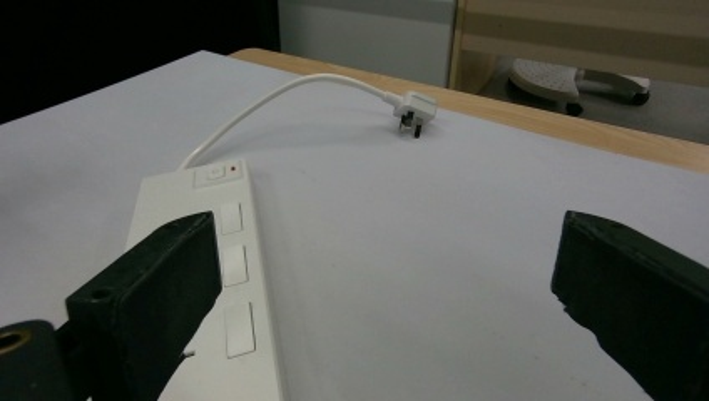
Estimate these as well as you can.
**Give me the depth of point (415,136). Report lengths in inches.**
14.2 in.

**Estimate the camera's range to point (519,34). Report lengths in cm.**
122.6 cm.

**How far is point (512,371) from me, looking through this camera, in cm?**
18.5 cm.

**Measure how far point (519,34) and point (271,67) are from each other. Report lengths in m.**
1.017 m.

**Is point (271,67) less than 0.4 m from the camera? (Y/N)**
N.

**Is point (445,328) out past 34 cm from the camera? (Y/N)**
N.

